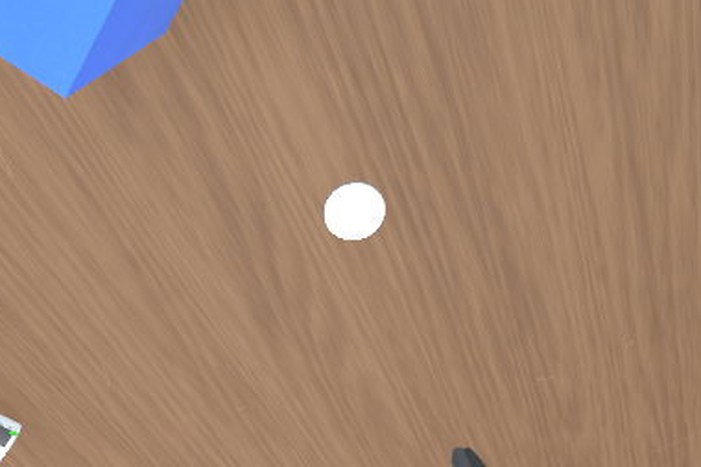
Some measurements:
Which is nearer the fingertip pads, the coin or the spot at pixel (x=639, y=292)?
The coin

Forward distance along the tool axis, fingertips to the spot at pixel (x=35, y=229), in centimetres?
Approx. 9.8 cm

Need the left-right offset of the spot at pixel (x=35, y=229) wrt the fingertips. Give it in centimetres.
Left: 8.4 cm

